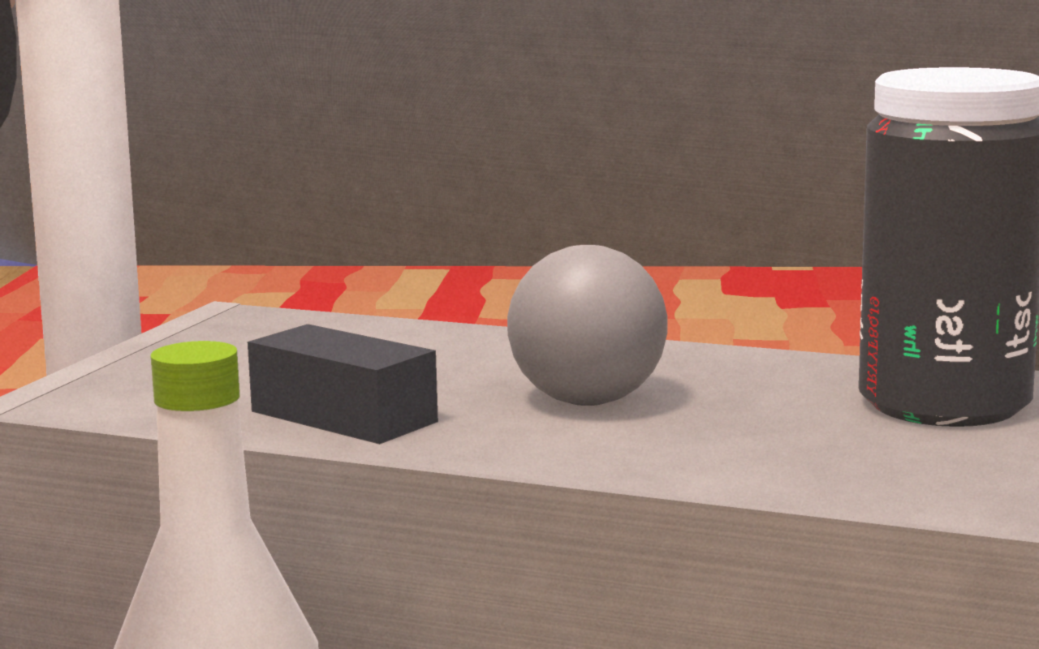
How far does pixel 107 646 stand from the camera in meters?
0.734

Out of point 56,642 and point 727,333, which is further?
point 727,333

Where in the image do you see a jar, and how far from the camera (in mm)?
(950, 246), 672 mm

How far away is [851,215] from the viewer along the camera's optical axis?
3856mm

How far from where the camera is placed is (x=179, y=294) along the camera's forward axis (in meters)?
1.986

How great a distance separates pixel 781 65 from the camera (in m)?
3.875

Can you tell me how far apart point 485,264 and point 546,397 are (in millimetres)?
3741

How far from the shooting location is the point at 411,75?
176.54 inches

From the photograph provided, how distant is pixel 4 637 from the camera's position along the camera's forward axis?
2.475ft

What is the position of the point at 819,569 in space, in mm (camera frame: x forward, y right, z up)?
(609, 104, -85)

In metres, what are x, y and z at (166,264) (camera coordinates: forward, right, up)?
(5.172, -1.042, 0.179)

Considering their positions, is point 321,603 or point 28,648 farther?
point 28,648

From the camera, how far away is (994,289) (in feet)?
2.220

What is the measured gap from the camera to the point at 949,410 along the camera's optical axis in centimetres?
68.9

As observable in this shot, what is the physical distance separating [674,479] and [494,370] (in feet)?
0.533

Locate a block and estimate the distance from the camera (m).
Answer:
[343,382], 0.693 m

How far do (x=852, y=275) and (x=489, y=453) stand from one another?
139.8 cm

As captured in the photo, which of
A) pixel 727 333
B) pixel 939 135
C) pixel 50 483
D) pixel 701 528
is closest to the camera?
pixel 701 528

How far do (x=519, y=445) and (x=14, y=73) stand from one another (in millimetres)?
240
